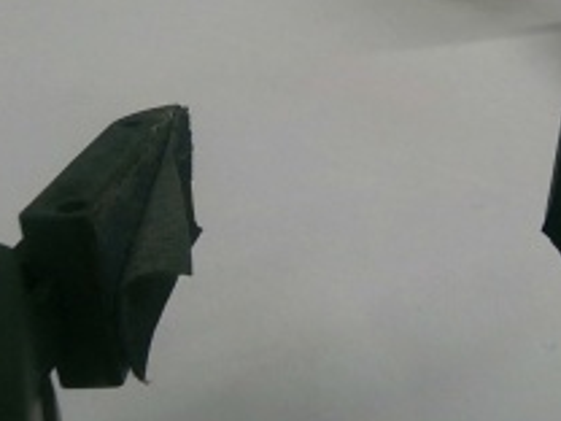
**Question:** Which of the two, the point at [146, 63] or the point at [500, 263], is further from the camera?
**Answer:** That would be the point at [146, 63].

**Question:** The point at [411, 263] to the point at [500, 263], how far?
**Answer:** They're about 0.029 metres apart.

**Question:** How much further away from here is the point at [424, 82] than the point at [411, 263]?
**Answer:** by 0.069 metres

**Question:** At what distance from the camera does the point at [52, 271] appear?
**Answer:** Looks like 0.078 metres.

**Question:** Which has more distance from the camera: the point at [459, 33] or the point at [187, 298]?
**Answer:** The point at [459, 33] sits farther back.

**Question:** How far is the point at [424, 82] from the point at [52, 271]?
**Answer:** That's roughly 0.203 metres.

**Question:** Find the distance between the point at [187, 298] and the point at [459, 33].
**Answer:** Looks like 0.196 metres.

